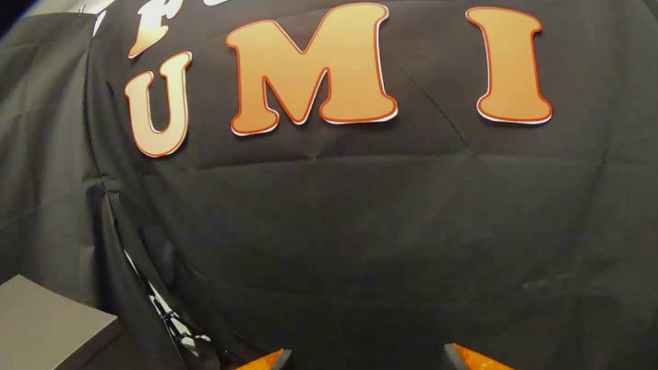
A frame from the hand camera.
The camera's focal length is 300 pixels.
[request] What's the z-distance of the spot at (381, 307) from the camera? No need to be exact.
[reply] Roughly 69 centimeters
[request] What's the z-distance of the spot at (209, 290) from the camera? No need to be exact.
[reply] Roughly 91 centimeters
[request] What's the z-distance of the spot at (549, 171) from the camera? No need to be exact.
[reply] Roughly 51 centimeters
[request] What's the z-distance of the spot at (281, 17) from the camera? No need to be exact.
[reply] Roughly 62 centimeters
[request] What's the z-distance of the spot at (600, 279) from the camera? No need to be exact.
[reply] Roughly 49 centimeters
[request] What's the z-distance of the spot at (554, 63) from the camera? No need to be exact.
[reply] Roughly 47 centimeters
